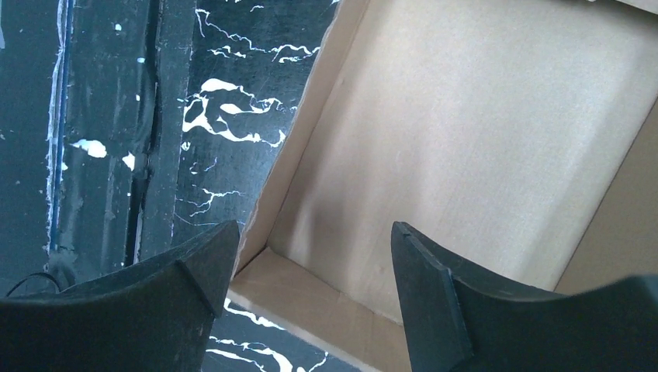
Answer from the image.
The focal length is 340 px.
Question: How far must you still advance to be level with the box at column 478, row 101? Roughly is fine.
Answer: 9 cm more.

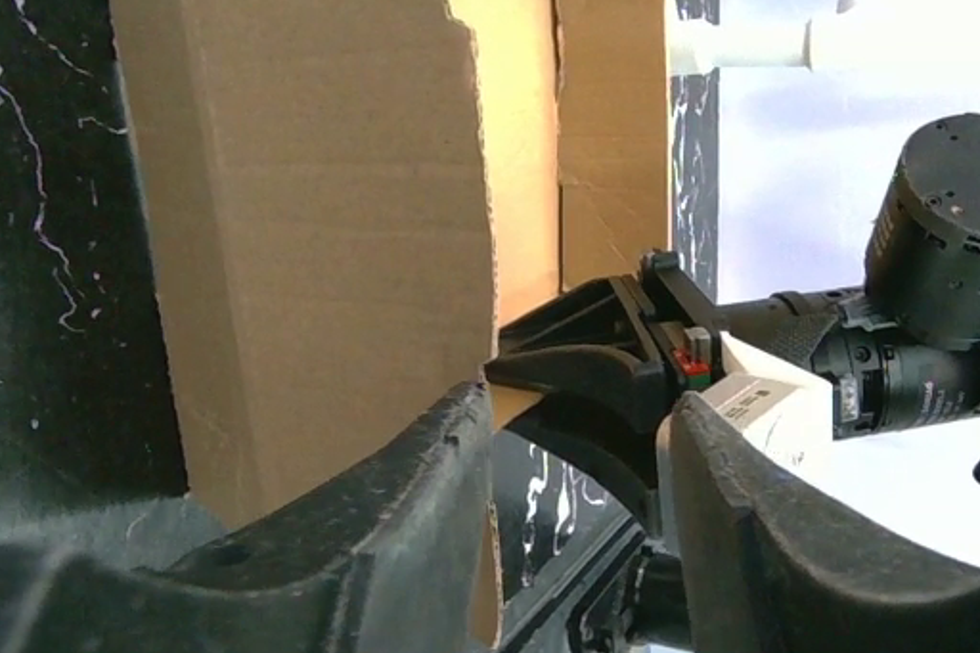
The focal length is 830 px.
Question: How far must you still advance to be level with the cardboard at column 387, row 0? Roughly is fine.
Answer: 6 cm more.

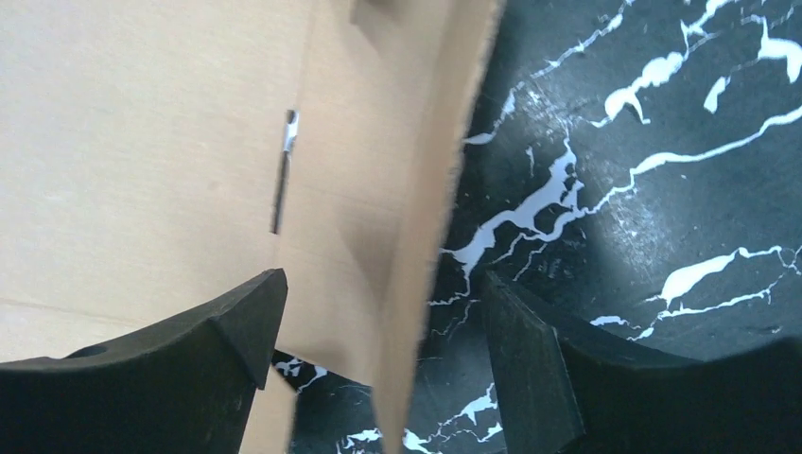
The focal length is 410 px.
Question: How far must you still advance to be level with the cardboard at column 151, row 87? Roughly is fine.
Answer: 11 cm more.

